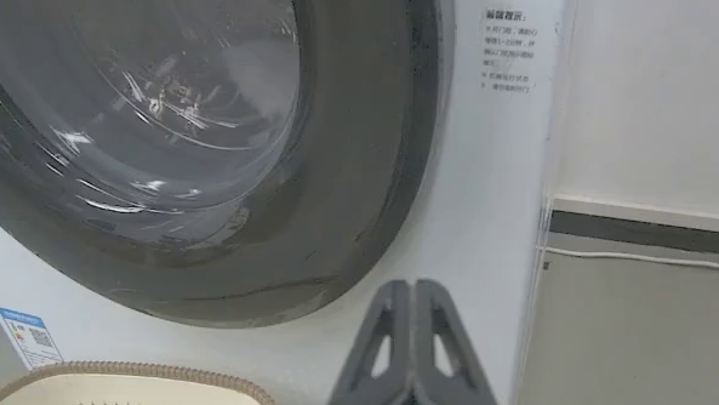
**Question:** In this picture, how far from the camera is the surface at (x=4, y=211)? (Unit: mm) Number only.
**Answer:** 538

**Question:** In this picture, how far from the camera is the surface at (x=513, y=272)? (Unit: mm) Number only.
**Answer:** 418

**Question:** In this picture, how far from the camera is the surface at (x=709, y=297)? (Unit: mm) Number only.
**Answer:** 828

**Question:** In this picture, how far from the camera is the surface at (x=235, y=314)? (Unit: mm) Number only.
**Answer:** 484

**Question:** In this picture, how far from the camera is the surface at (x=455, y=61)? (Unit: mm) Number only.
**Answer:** 361

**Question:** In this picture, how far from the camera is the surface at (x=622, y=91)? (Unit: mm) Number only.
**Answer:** 835

